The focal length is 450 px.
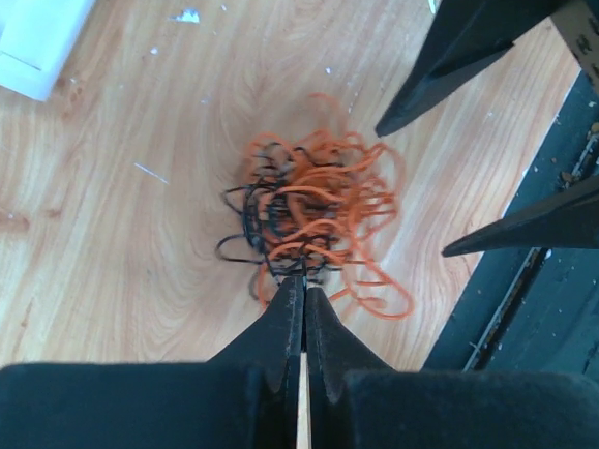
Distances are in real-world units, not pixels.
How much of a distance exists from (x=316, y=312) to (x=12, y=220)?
0.809 feet

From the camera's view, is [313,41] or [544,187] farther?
[544,187]

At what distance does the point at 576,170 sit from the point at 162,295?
281mm

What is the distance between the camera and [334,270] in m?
0.28

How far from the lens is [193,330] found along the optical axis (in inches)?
11.41

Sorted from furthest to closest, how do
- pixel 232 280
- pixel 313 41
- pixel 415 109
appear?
1. pixel 232 280
2. pixel 313 41
3. pixel 415 109

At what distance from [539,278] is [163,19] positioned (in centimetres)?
28.5

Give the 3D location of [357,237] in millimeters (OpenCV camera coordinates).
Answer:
(36, 8, 276)

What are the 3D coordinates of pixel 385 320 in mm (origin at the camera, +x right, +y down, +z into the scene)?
(57, 63, 292)

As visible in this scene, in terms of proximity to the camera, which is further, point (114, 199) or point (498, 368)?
point (498, 368)

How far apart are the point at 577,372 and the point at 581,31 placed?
0.798ft

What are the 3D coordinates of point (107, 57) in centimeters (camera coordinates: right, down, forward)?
(-11.3, -9.8, 26.4)

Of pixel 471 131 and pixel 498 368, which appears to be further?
pixel 498 368

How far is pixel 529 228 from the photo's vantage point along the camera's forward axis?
0.15 metres

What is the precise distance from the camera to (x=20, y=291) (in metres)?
0.28

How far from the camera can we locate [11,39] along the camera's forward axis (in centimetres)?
21.9

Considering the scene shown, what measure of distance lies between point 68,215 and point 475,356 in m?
0.29

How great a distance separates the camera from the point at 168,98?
0.27m

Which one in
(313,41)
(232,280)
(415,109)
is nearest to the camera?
(415,109)

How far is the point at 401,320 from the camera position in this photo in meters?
0.29

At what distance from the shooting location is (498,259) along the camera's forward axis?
299 millimetres

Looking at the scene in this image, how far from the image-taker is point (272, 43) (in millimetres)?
265

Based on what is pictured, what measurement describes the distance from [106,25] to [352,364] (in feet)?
0.85
